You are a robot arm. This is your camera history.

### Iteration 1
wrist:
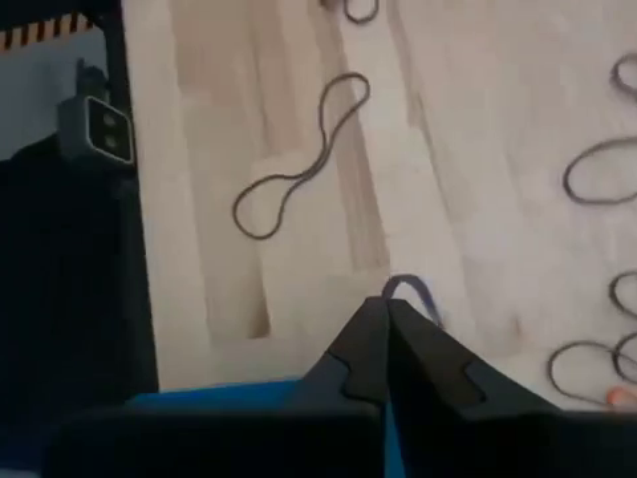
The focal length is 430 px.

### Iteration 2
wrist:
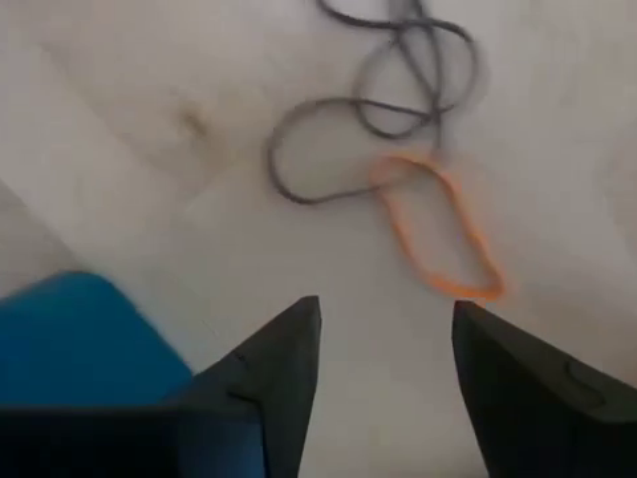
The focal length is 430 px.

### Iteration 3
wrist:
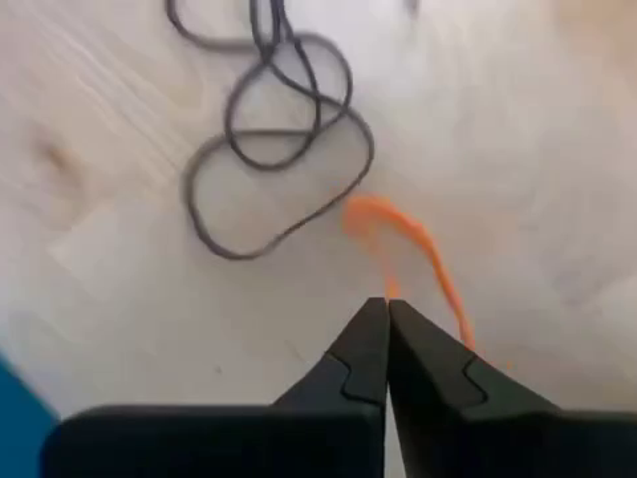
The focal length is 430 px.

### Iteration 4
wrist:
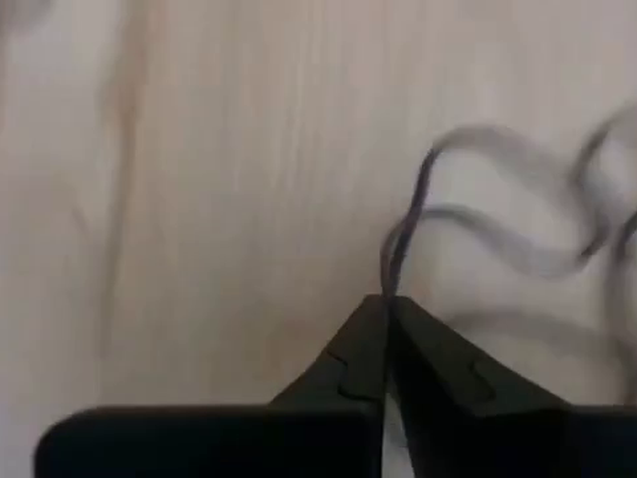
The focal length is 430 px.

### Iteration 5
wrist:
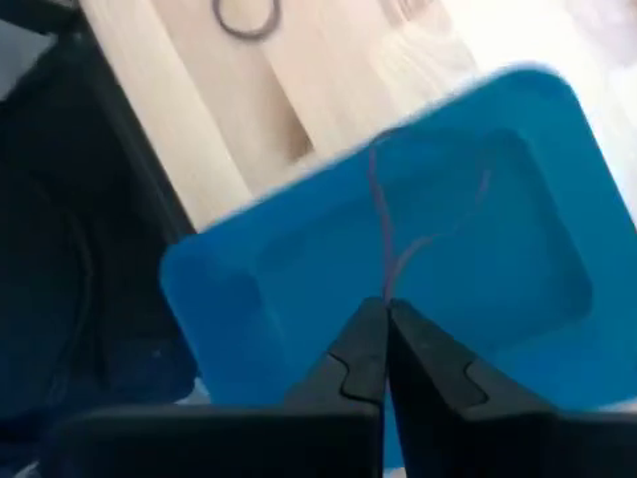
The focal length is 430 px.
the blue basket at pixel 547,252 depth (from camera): 20.6 centimeters.
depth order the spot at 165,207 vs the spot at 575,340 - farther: The spot at 165,207.
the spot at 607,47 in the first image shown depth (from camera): 28.7 centimeters.
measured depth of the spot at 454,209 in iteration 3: 14.8 centimeters.
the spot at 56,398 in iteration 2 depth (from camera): 12.7 centimeters.
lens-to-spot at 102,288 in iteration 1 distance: 34.7 centimeters.
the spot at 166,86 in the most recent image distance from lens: 26.6 centimeters.
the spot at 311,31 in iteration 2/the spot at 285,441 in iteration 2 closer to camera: The spot at 285,441 in iteration 2.
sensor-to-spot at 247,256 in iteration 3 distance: 15.6 centimeters.
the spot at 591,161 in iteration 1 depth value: 27.7 centimeters.
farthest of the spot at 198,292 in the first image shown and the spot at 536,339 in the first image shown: The spot at 198,292 in the first image shown.
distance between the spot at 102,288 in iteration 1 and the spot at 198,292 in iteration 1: 8.1 centimeters.
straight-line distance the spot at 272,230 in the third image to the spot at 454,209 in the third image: 6.4 centimeters.
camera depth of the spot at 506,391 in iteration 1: 6.1 centimeters.
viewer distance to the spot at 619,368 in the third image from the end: 15.6 centimeters.
